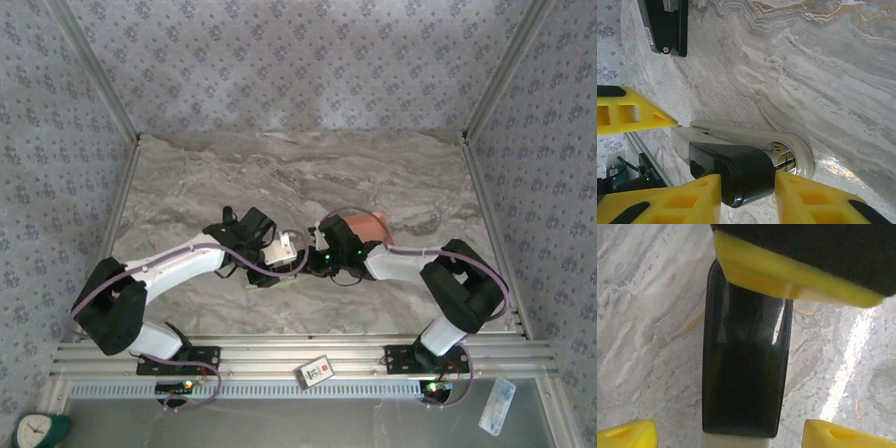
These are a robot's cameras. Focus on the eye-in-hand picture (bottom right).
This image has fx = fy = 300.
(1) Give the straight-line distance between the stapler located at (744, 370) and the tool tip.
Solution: 1.0 inches
